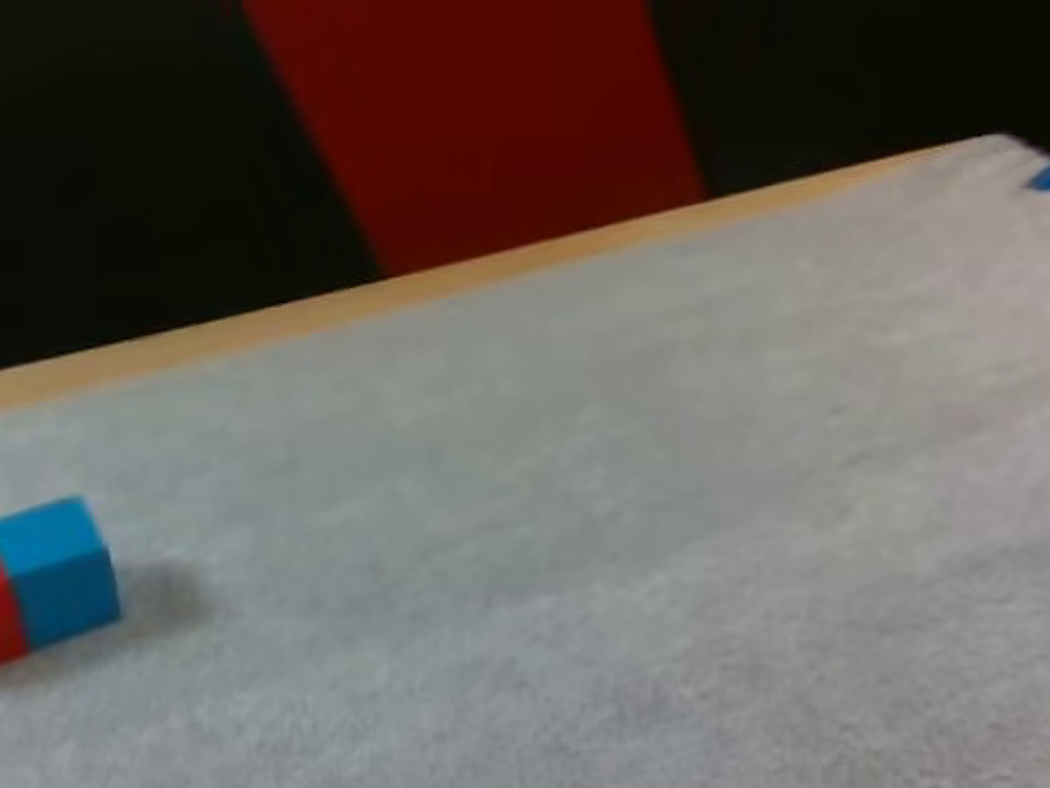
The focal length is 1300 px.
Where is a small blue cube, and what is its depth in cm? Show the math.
Location: (56, 560)
Edge pixels: (36, 507), (81, 632)
Span in the image = √((81 − 36)² + (632 − 507)²) = 133 px
Actual span ≈ 5.2 cm
Depth = focal length × actual span ÷ span in the image = 1300 × 5.2 ÷ 133 = 50.8 cm
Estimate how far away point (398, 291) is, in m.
0.72
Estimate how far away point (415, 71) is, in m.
0.99
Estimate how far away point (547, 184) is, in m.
1.09
